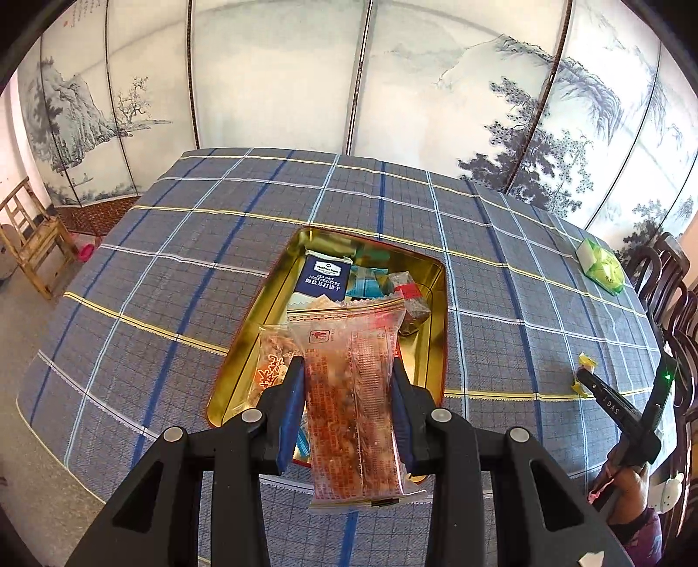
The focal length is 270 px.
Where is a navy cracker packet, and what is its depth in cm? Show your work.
Pixel: (325, 279)
Opposite edges: (300, 275), (346, 285)
Size in the image = sqrt((346 - 300)^2 + (285 - 275)^2) = 47 px
Actual size: about 5.3 cm
Depth = focal length * actual size / size in the image = 270 * 5.3 / 47 = 30.4 cm
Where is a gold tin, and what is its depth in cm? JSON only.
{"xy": [439, 314], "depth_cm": 27.2}
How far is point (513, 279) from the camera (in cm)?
36.5
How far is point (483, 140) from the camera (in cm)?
58.2
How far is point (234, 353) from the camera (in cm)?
20.6
